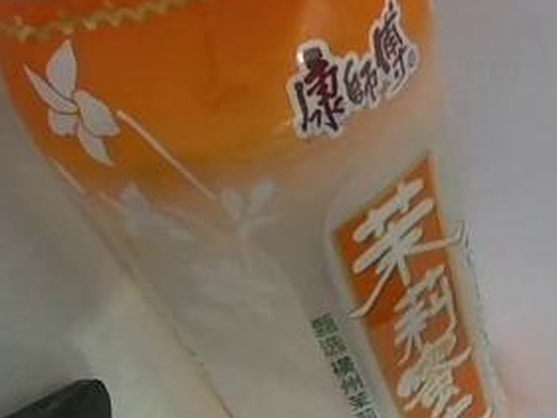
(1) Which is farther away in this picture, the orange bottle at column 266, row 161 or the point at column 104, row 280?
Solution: point at column 104, row 280
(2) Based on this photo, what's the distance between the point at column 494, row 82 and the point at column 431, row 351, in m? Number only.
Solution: 0.051
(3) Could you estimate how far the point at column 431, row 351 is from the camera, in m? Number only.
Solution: 0.145
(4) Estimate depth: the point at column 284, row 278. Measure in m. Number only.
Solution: 0.119
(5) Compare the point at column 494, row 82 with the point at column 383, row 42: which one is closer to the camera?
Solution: point at column 383, row 42
